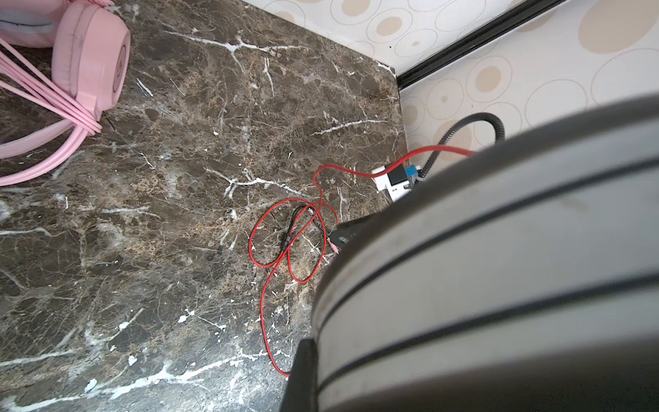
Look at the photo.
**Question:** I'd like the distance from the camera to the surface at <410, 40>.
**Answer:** 0.682 meters

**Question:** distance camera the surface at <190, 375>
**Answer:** 0.362 meters

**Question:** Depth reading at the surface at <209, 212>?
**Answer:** 0.403 meters

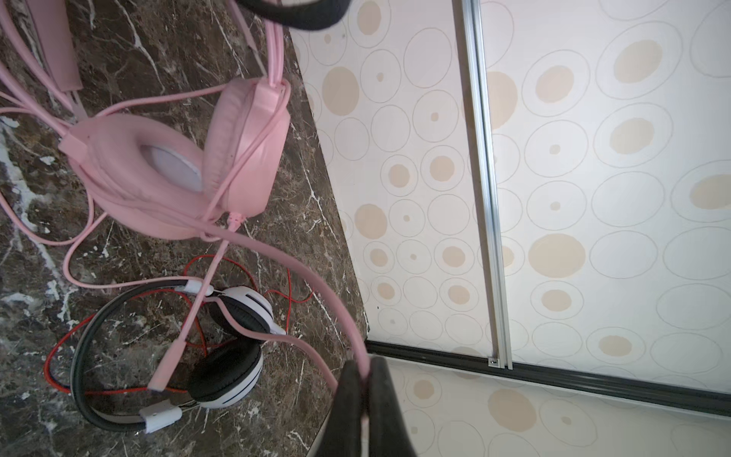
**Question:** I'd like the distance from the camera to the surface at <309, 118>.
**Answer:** 0.687 meters

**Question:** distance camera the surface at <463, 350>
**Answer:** 0.782 meters

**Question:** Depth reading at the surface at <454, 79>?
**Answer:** 0.546 meters

